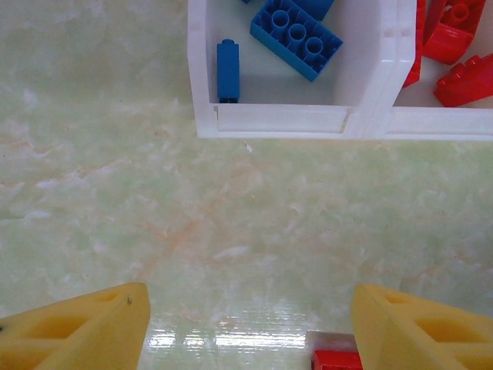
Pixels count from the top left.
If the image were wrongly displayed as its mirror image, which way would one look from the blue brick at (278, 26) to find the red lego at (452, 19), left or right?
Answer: left
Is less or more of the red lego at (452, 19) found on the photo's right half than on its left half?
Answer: more
